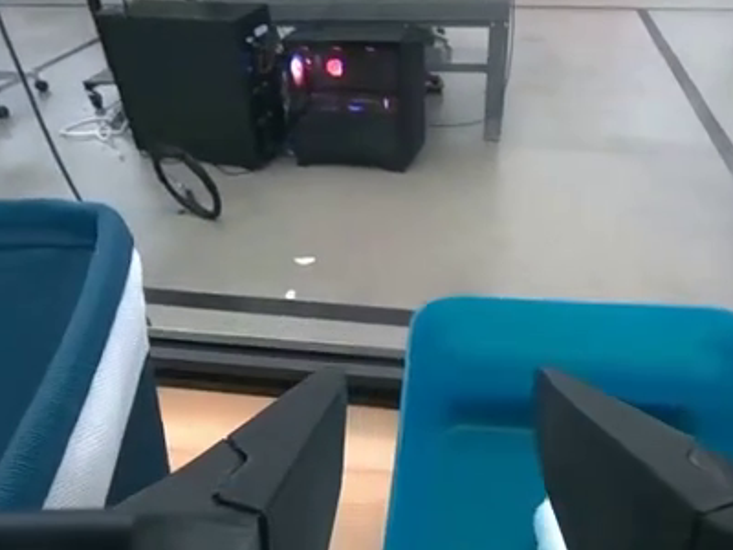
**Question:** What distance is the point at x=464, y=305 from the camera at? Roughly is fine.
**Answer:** Its depth is about 23 cm.

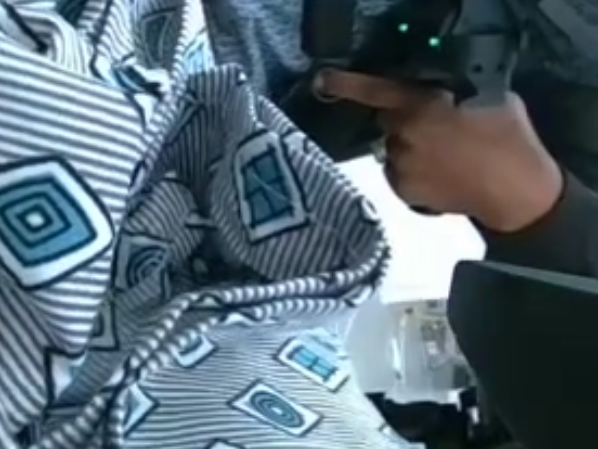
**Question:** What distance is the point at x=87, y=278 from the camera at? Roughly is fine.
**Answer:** Its depth is about 9 cm.

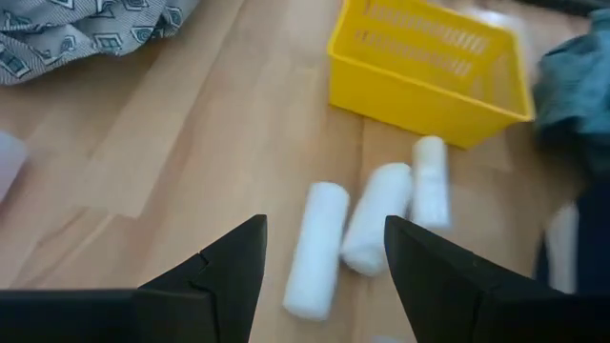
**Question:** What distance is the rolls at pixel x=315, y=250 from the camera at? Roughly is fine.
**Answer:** Its depth is about 18 cm.

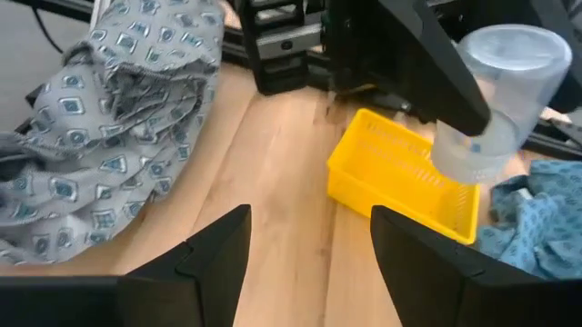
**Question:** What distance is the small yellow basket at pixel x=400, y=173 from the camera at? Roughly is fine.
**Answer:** Its depth is about 37 cm.

